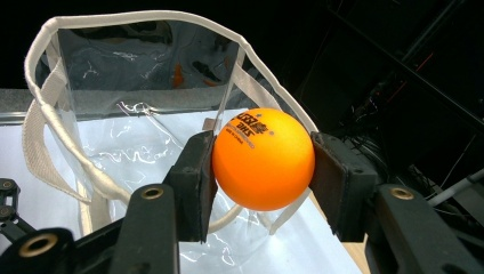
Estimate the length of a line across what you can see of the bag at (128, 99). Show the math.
Physical span ~ 24.5 cm
Edges: (23, 147), (249, 45)
Apparent span = sqrt((249 - 23)**2 + (147 - 45)**2) = 248 px
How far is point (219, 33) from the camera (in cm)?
32.1
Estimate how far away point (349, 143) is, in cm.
176.9
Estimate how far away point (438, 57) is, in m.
1.506
